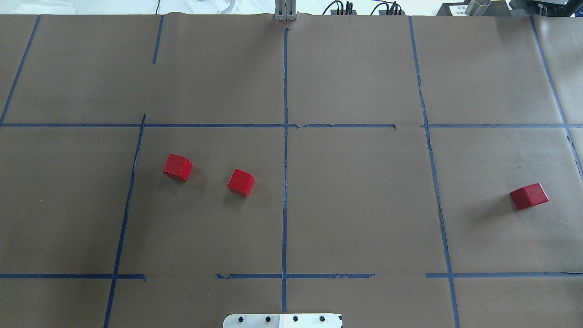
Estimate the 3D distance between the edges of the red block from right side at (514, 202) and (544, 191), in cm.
7.1
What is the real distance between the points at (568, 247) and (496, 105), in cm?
41.2
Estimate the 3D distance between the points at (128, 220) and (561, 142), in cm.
118.4
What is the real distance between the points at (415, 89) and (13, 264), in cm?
114.4
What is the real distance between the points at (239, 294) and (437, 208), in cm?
53.7
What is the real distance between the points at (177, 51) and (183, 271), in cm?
65.0
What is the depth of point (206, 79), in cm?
95.0
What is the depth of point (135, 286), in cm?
74.3
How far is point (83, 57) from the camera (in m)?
0.975
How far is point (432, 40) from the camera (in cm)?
101.3
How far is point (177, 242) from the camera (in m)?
0.787
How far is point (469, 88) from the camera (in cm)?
94.4
